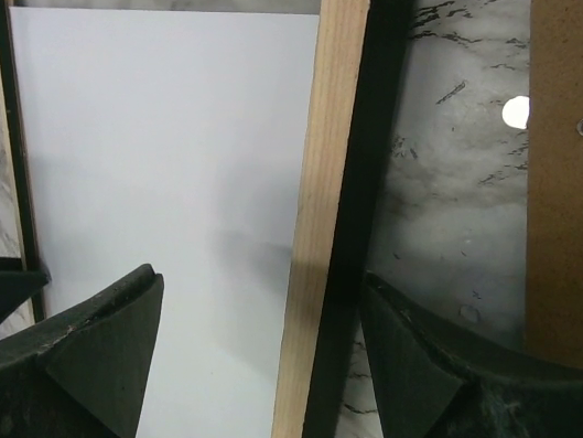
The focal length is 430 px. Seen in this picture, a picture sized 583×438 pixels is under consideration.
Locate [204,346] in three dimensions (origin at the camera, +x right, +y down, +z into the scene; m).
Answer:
(-0.046, 0.068, 0.227)

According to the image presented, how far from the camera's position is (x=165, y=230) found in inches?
8.99

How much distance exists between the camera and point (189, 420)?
0.842 feet

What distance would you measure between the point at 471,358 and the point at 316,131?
7.5cm

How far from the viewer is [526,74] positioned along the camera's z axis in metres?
0.11

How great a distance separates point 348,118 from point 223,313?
125mm

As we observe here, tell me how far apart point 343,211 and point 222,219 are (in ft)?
0.26

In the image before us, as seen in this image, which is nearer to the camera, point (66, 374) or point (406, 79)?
point (66, 374)

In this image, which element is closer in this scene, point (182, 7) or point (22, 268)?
point (182, 7)

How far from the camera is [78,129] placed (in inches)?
10.65

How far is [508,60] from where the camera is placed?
0.11 m

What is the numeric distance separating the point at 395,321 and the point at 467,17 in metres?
0.08

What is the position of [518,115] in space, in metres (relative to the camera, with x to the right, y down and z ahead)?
(0.057, -0.026, 0.110)

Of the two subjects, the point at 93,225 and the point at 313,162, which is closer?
the point at 313,162

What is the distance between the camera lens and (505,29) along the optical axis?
0.11m

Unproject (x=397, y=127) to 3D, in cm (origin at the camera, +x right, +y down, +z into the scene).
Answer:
(3.2, -2.8, 13.2)

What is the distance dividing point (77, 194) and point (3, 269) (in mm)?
143

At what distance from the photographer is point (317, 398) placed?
0.520 ft

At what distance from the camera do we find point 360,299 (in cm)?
14.6

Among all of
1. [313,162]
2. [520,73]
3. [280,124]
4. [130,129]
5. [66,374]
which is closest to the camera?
[66,374]

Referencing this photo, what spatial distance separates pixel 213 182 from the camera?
192 millimetres

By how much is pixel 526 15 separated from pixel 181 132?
14.4cm

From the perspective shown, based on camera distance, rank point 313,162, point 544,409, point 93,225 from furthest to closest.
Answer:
point 93,225, point 313,162, point 544,409
